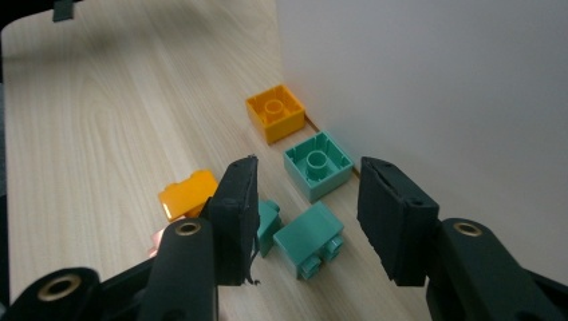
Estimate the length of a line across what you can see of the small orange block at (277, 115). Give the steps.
Actual size ≈ 3.5 cm
Opposite edges: (266, 92), (287, 134)
Size in pixels = √((287 - 266)² + (134 - 92)²) = 47 px
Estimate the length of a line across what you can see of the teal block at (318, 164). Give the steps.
Actual size ≈ 3.6 cm
Opposite edges: (303, 142), (334, 189)
Size in pixels = √((334 - 303)² + (189 - 142)²) = 56 px
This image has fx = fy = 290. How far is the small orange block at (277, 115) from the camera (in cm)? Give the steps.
Depth = focal length × actual size / size in pixels = 290 × 3.5 / 47 = 21.6 cm
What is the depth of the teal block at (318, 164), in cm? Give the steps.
Depth = focal length × actual size / size in pixels = 290 × 3.6 / 56 = 18.6 cm
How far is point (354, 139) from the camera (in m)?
0.17
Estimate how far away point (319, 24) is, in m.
0.14
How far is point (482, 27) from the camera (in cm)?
7.5
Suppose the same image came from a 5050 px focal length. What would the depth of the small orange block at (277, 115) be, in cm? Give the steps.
Depth = focal length × actual size / size in pixels = 5050 × 3.5 / 47 = 376.1 cm
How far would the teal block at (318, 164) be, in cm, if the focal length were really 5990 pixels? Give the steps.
Depth = focal length × actual size / size in pixels = 5990 × 3.6 / 56 = 385.1 cm
